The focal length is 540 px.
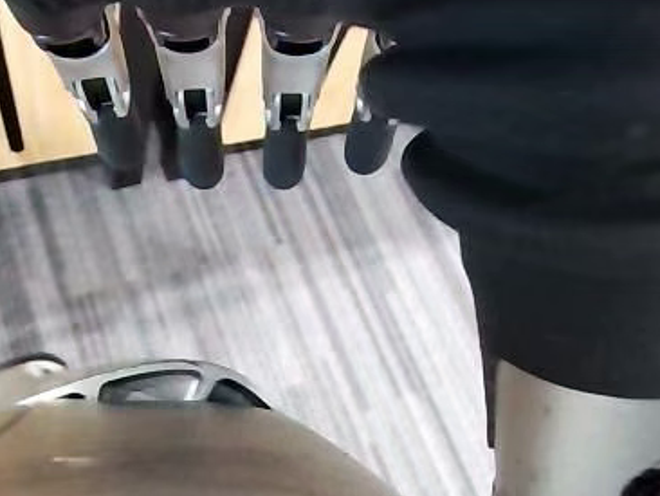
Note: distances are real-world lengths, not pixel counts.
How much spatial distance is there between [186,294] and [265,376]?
0.436 ft

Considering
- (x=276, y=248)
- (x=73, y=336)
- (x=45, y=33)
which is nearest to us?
(x=45, y=33)

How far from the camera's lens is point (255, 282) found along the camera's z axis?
2.159 feet

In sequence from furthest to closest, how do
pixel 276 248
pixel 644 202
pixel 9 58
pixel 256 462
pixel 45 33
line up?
pixel 276 248 → pixel 9 58 → pixel 256 462 → pixel 45 33 → pixel 644 202

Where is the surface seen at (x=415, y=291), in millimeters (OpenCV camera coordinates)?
(109, 58, 727)

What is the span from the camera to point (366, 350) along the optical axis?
0.668 m

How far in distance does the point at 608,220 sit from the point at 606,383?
0.99 inches

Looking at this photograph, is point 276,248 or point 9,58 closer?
point 9,58

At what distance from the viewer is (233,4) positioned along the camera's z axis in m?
0.087

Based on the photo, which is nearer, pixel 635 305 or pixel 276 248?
pixel 635 305

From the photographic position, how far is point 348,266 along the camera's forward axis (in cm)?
71.1

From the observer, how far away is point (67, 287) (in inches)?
22.77

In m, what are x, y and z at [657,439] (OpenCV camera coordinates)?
(0.044, 0.026, 0.078)

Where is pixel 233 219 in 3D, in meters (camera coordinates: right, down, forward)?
(-0.122, -0.036, 0.685)

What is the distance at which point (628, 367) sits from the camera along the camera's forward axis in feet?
0.237

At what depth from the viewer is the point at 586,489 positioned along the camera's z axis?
3.31 inches

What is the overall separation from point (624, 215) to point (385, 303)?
2.128 feet

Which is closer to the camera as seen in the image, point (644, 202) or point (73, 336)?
point (644, 202)

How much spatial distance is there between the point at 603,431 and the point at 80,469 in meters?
0.110

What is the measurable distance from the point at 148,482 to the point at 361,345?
1.843 feet

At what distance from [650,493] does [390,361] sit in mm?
598

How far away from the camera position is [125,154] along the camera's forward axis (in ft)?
0.509

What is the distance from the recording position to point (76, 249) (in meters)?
0.600
